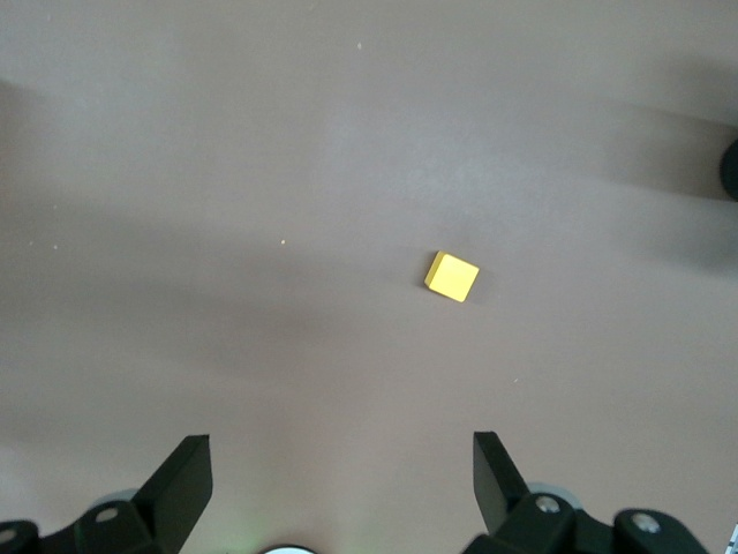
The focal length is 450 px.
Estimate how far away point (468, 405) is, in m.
0.659
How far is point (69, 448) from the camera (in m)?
0.670
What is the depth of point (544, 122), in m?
0.591
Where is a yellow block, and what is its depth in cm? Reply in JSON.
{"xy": [452, 276], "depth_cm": 58.8}
